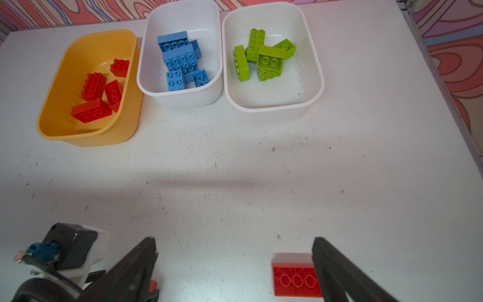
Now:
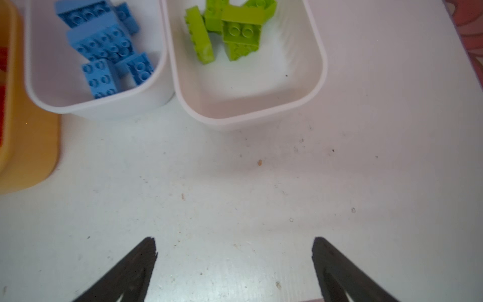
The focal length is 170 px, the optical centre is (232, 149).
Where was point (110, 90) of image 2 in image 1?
[180, 89]
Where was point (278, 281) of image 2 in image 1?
[278, 234]
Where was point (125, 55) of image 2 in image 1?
[191, 70]
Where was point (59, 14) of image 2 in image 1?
[158, 43]
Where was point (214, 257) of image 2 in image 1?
[232, 209]
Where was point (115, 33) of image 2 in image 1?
[190, 56]
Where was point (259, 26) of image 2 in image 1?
[281, 58]
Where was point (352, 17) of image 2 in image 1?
[351, 60]
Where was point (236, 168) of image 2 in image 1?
[256, 150]
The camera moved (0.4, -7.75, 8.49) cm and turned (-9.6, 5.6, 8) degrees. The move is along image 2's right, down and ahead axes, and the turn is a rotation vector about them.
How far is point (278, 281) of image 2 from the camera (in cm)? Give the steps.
In image 1: (278, 234)
Lens distortion: small, but non-square pixels can throw off triangulation
Depth by eye: about 20.0 cm
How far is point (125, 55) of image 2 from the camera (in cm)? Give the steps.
In image 1: (191, 70)
Lens distortion: small, but non-square pixels can throw off triangulation
Depth by eye: about 23.9 cm
